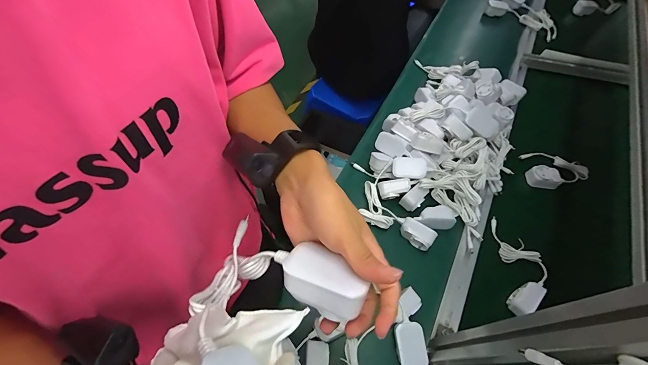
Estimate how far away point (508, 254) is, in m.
0.60
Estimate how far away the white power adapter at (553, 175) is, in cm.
75.5
